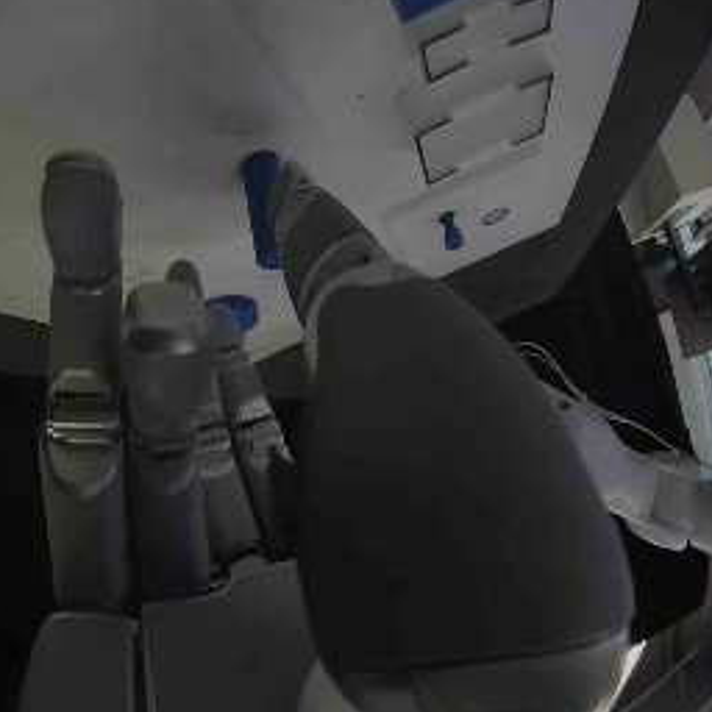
Question: Judge whether point column 621, row 318 lies more than 200 centimetres away from the camera. Reply YES or NO.
Answer: NO

Question: what is distance of point column 226, row 45 to the camera
Use centimetres.
Answer: 9.4

Question: What distance is point column 123, row 37 from the camera at? Use centimetres.
Answer: 7.7

Question: Which is nearer to us in this shot, point column 543, row 146 or point column 424, row 62?
Answer: point column 424, row 62

Question: Point column 616, row 73 — depth? Use centimetres.
Answer: 16.4

Question: I need to know: is point column 229, row 184 over 7 centimetres from the camera? Reply YES or NO.
Answer: YES

